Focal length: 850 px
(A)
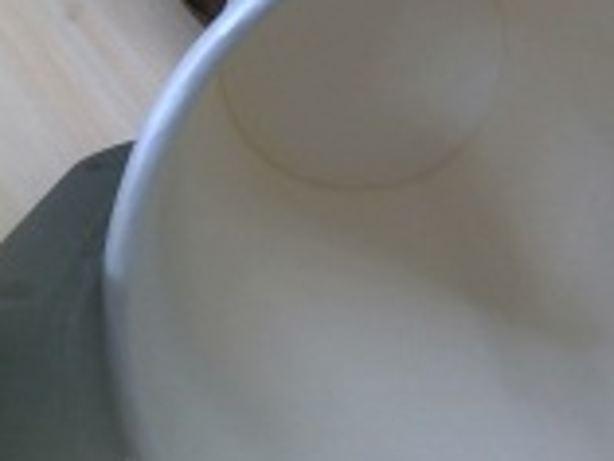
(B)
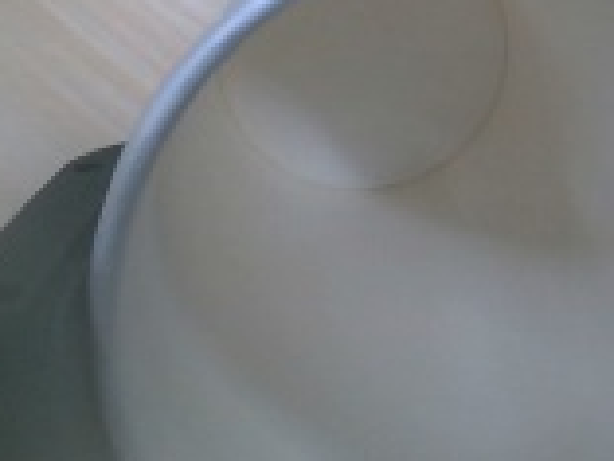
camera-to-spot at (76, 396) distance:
7.3 cm
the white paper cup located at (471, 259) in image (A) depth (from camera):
13.1 cm
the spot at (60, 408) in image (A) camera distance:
6.9 cm
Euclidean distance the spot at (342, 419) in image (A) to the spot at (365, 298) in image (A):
2.8 cm
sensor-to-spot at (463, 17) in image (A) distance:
13.4 cm
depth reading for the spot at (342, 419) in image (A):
9.9 cm
